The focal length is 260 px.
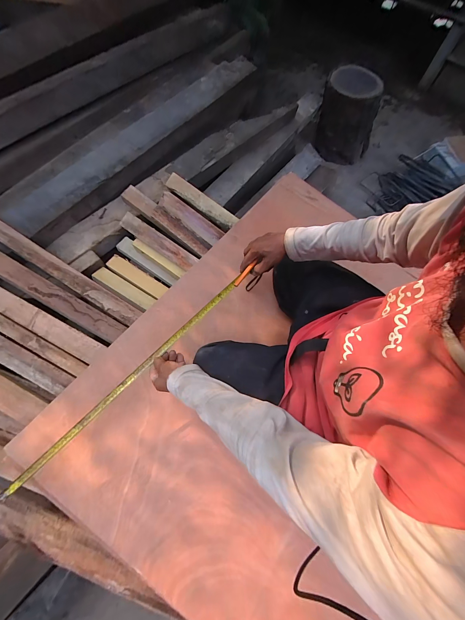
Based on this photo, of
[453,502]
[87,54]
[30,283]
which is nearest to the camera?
[453,502]

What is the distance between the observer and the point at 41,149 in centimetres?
102.5

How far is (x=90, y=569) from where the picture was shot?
0.598 meters

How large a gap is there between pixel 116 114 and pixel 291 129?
81.8cm

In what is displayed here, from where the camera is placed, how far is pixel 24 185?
95.8 cm

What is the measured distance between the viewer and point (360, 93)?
4.333 ft

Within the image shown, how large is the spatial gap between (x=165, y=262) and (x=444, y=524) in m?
0.861

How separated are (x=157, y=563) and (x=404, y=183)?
73.51 inches

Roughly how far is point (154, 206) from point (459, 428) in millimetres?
985

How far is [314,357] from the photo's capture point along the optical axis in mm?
476

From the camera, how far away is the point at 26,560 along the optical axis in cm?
73.5

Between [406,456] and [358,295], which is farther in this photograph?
[358,295]

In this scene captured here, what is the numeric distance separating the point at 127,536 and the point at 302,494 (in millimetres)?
508

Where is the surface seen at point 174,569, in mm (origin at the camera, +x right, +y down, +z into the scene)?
(-126, 559, 555)

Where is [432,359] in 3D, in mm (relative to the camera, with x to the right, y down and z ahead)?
(167, 41, 215)

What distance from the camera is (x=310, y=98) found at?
134.6 centimetres

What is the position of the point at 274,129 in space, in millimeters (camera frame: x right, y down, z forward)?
(198, -850, 1212)

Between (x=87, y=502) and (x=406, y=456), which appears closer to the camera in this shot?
(x=406, y=456)

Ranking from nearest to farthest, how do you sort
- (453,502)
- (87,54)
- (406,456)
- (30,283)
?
(453,502), (406,456), (30,283), (87,54)

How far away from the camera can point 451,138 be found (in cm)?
148.5

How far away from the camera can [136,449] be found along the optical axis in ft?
2.006

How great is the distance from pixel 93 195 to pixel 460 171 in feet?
6.220

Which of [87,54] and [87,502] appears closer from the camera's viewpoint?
[87,502]
